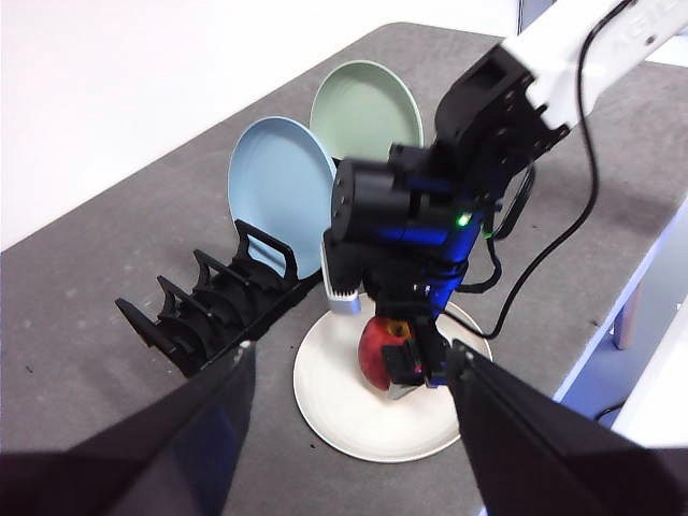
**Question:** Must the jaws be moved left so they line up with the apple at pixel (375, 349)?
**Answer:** no

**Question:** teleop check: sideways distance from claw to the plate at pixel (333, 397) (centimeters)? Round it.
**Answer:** left: 2

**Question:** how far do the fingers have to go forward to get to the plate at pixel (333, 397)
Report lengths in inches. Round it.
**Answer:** 12

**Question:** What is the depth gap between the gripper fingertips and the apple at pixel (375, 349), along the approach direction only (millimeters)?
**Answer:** 287

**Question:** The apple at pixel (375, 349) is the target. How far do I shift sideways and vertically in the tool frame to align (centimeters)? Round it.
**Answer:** right: 2, then down: 17

